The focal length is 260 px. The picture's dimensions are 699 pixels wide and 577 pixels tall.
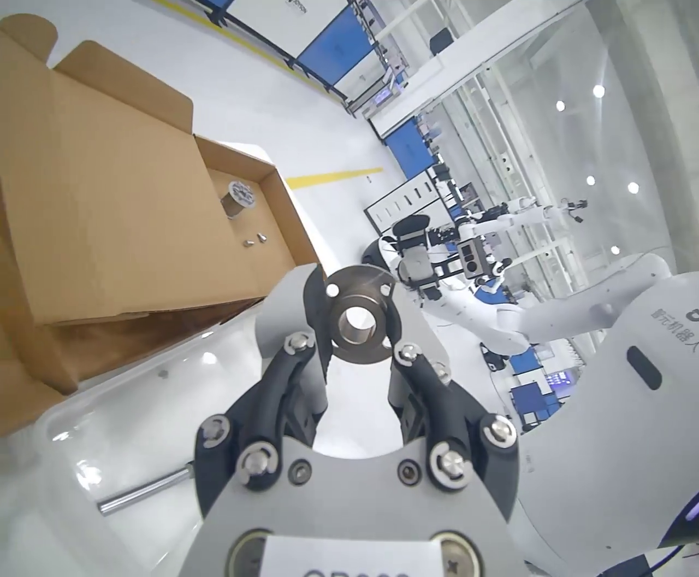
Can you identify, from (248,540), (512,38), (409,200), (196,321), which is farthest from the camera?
(512,38)

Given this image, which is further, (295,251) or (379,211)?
(379,211)

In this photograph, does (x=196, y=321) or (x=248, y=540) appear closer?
(x=248, y=540)

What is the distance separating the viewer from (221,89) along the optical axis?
5.941 feet

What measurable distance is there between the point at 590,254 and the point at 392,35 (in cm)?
504.7

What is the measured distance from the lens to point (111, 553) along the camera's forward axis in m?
0.218

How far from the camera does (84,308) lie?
204 millimetres

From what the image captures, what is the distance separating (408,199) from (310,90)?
220.3 centimetres

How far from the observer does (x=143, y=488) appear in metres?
0.260

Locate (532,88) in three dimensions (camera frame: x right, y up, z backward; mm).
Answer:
(2950, 3209, -3861)

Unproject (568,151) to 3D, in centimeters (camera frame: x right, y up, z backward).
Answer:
(367.6, 230.9, -405.4)

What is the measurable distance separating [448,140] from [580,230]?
288.7 cm

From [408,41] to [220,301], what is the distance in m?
5.300

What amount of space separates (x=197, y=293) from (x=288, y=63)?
12.703ft

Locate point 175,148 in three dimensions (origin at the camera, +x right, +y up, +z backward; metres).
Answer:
(-0.270, 0.225, -0.397)

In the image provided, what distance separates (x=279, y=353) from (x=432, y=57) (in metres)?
5.347

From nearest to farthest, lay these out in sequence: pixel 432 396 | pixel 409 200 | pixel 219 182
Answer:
pixel 432 396 < pixel 219 182 < pixel 409 200

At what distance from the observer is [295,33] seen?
102.46 inches

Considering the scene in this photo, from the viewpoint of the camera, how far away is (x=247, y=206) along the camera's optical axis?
515 millimetres

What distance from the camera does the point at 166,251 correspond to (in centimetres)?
31.6

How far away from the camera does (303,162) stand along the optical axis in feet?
7.880

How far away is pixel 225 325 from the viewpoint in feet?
1.166

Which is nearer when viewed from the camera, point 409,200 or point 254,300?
point 254,300
